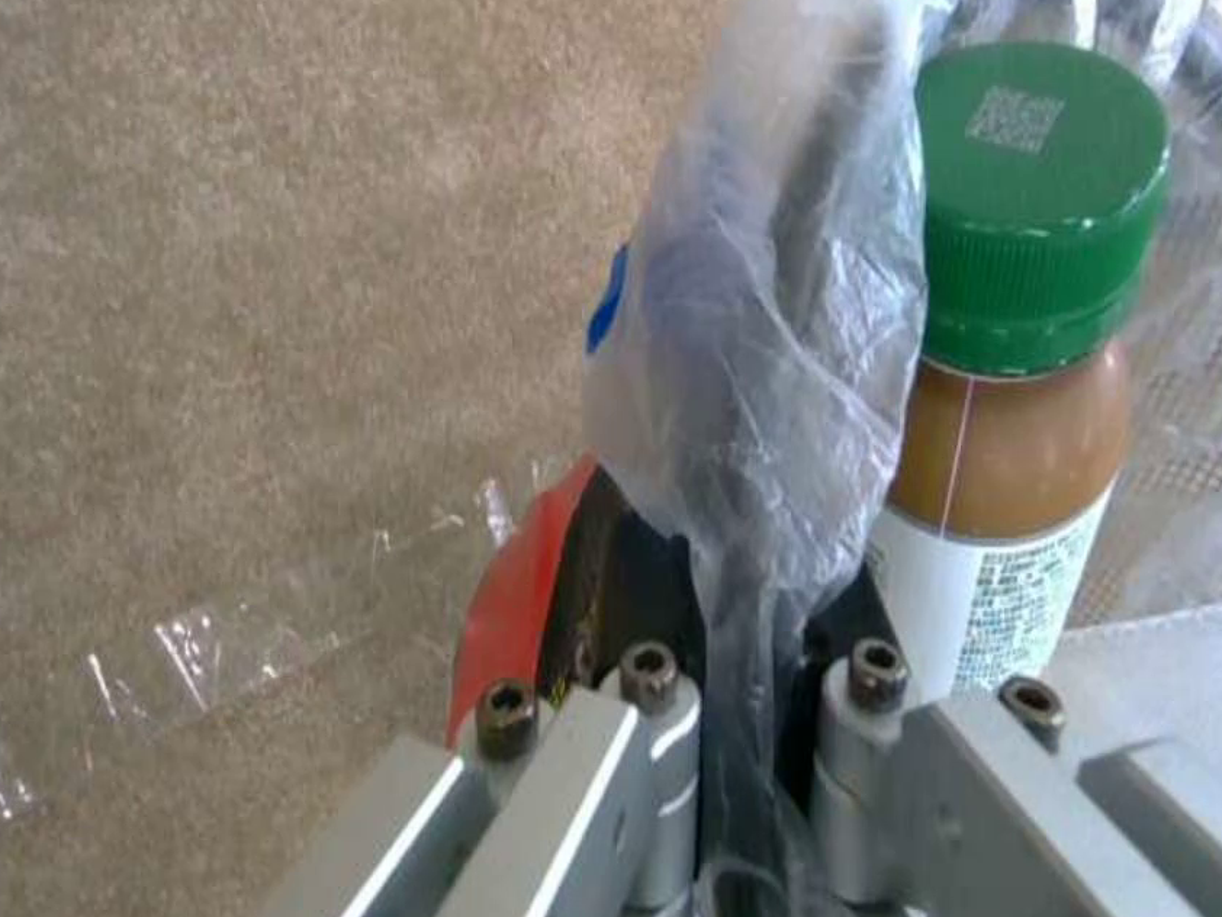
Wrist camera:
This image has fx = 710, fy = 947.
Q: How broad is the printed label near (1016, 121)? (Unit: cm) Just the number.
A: 1.5
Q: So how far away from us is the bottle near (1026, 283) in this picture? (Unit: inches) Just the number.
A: 5.5
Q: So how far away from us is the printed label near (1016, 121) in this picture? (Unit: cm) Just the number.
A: 14.1
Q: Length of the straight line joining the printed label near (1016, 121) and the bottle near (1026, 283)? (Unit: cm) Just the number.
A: 2.5
